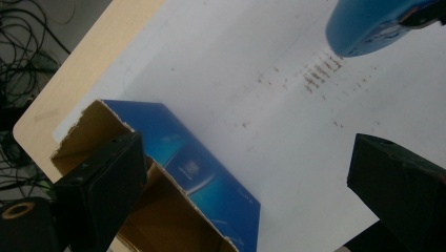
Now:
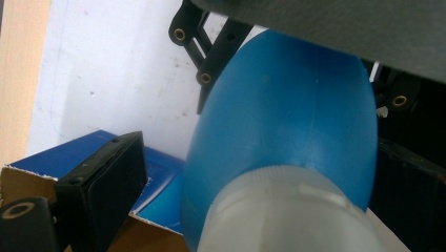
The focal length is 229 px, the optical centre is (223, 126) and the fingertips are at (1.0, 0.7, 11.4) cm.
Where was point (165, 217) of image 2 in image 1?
[209, 211]
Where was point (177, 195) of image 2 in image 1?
[219, 196]
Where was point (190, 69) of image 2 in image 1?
[270, 90]
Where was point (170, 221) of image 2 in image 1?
[214, 216]
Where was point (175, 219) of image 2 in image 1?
[217, 217]
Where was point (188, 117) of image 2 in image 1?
[247, 129]
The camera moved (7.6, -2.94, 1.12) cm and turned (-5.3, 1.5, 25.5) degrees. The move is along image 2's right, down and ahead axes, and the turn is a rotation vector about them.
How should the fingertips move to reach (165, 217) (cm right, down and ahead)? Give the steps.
Match in image 1: (209, 211)
Lens distortion: small
With the camera's turn undone = (209, 211) rotated by (5.3, -1.5, -25.5) degrees = (236, 187)
Shift in x = 236 − 165 = 71 px
Pixels from centre = 236 − 223 = 13 px
Depth = (focal length × move right − pixels from centre × move ahead) ÷ shift = (229 × 7.6 − 13 × 1.12) ÷ 71 = (1740.4 − 14.56) ÷ 71 = 1725.84 ÷ 71 = 24.3 cm
Right of the camera = (x − centre x) × depth ÷ focal length = (165 − 223) × 24.3 ÷ 229 = -6.2 cm
Down from the camera = (y − centre y) × depth ÷ focal length = (217 − 126) × 24.3 ÷ 229 = 9.7 cm
Offset = (right, down, depth) − fingertips = (-6.2, 9.7, 24.3) − (1.0, 0.7, 11.4) = (-7.2, 9.0, 12.9) cm
Would closing now pinch that exact spot? no
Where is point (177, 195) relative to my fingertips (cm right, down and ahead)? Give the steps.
Match in image 1: (219, 196)
Lens distortion: small
With the camera's turn undone = (219, 196) rotated by (5.3, -1.5, -25.5) degrees = (239, 170)
Shift in x = 239 − 177 = 62 px
Pixels from centre = 239 − 223 = 16 px
Depth = (focal length × move right − pixels from centre × move ahead) ÷ shift = (229 × 7.6 − 16 × 1.12) ÷ 62 = (1740.4 − 17.92) ÷ 62 = 1722.48 ÷ 62 = 27.8 cm
Right of the camera = (x − centre x) × depth ÷ focal length = (177 − 223) × 27.8 ÷ 229 = -5.6 cm
Down from the camera = (y − centre y) × depth ÷ focal length = (195 − 126) × 27.8 ÷ 229 = 8.4 cm
Offset = (right, down, depth) − fingertips = (-5.6, 8.4, 27.8) − (1.0, 0.7, 11.4) = (-6.6, 7.7, 16.4) cm
Would closing now pinch that exact spot? no
